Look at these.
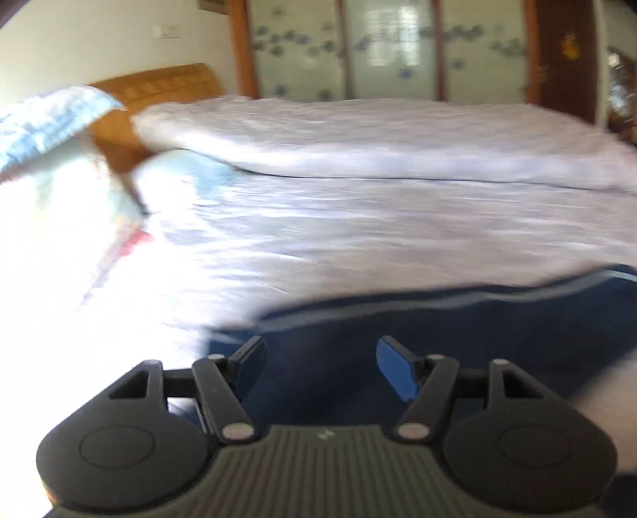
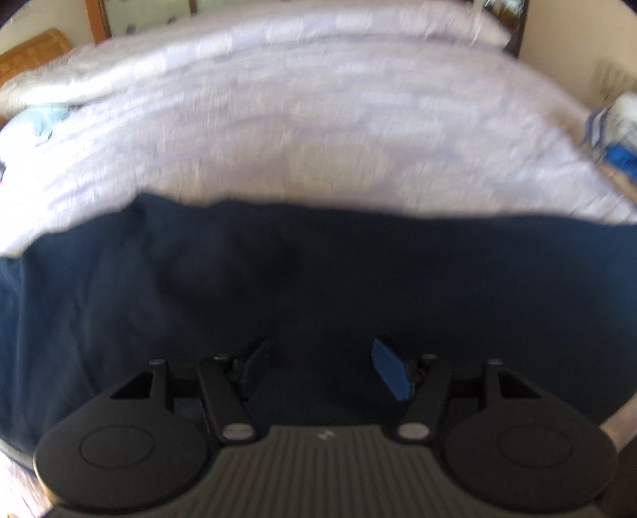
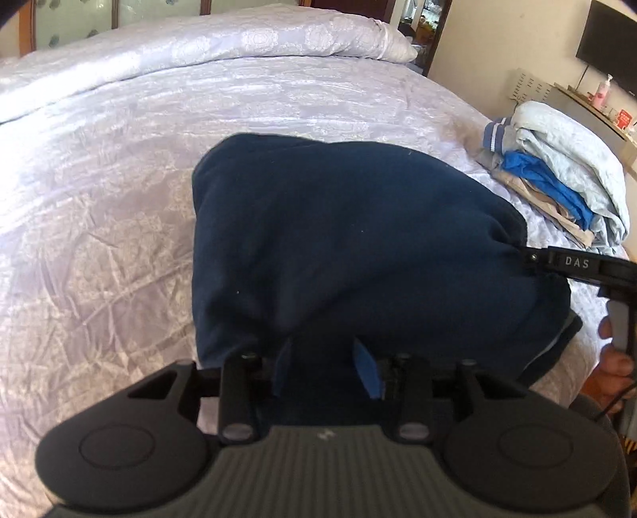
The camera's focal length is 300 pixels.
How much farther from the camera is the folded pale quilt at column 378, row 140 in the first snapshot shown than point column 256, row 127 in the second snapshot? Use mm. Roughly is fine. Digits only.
408
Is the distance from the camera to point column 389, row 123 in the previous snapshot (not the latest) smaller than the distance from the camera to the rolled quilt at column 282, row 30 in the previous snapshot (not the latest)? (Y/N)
Y
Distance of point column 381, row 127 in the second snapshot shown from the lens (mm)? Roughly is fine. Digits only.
325
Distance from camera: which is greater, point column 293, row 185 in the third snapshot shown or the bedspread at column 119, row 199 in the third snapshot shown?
bedspread at column 119, row 199 in the third snapshot shown
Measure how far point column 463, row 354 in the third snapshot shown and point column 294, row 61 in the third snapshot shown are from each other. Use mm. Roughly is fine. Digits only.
836
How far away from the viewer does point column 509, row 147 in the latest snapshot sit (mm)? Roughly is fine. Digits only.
360
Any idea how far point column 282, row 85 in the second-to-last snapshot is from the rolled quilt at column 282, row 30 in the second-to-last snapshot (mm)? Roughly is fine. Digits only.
349
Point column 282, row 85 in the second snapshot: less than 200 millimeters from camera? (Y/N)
N
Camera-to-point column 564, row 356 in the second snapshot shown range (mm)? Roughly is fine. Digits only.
119
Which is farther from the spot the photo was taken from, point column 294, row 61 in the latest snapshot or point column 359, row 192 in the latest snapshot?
point column 294, row 61 in the latest snapshot
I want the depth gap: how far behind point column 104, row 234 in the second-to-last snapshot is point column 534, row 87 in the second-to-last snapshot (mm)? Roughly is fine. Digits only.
319
